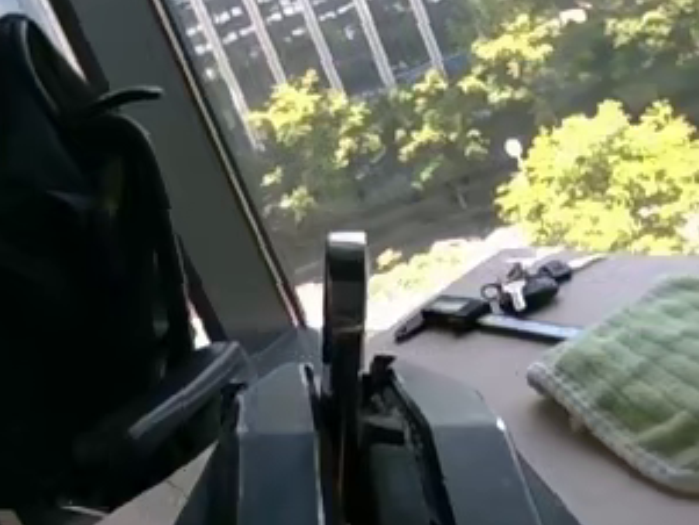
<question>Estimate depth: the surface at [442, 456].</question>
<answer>0.07 m</answer>
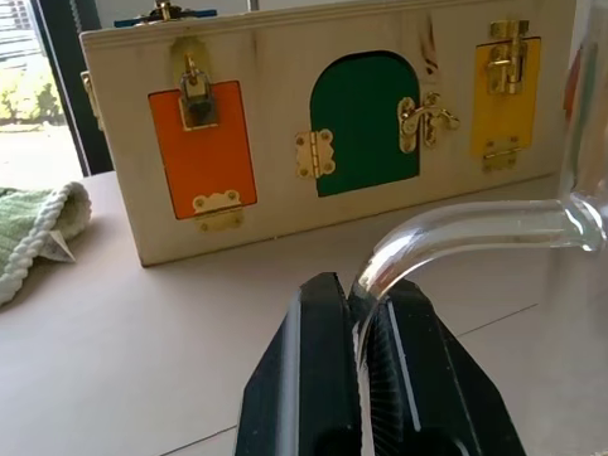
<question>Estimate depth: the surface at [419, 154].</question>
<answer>0.31 m</answer>
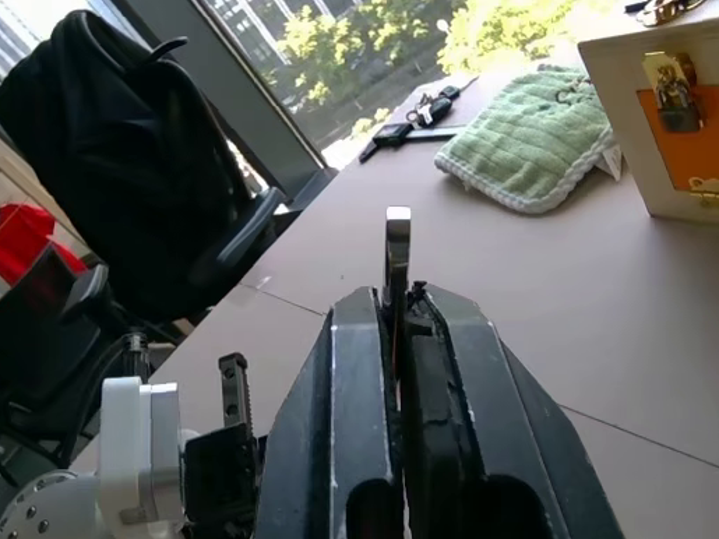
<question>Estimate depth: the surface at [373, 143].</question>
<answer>0.72 m</answer>
